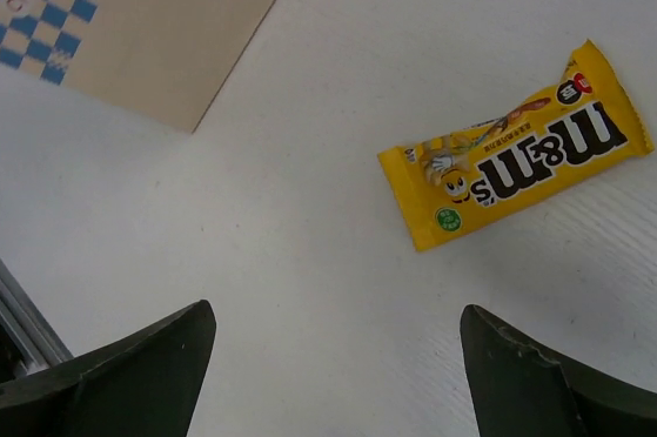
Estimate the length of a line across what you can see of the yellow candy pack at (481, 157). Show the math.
Real size ≈ 13.2 cm
Edge pixels: (395, 196), (625, 94)
Apparent size = sqrt((625 - 395)^2 + (196 - 94)^2) = 252 px
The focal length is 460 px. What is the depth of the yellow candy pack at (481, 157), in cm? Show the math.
Distance from the camera = focal length * real size / apparent size = 460 * 13.2 / 252 = 24.1 cm
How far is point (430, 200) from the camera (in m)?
0.277
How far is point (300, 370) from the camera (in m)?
0.335
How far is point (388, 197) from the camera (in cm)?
30.3
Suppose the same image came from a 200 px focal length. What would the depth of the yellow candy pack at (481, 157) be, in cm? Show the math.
Distance from the camera = focal length * real size / apparent size = 200 * 13.2 / 252 = 10.5 cm
